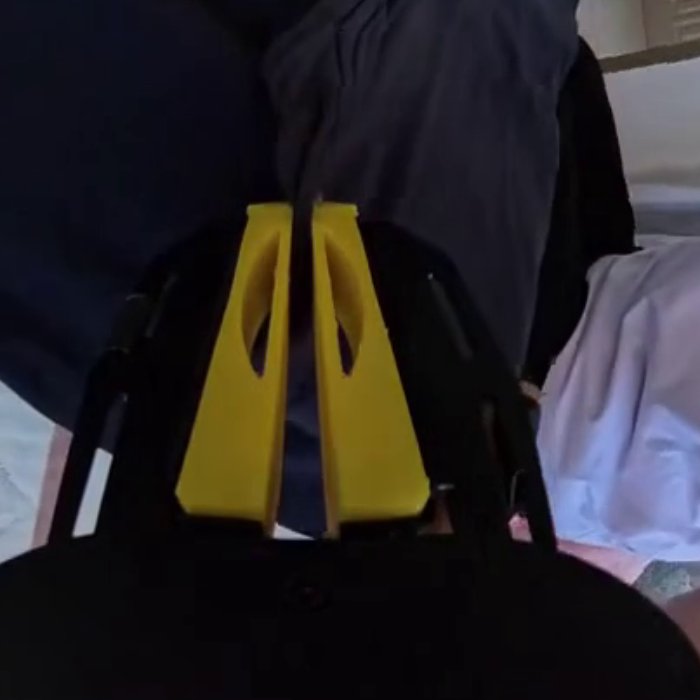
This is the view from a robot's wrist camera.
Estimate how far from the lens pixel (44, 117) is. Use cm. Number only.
11.4
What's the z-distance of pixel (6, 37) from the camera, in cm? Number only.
9.9
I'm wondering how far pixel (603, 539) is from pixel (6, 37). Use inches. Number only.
23.4
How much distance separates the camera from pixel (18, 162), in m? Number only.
0.113
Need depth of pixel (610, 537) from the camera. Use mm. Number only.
459
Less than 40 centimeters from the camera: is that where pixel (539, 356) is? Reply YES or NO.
NO
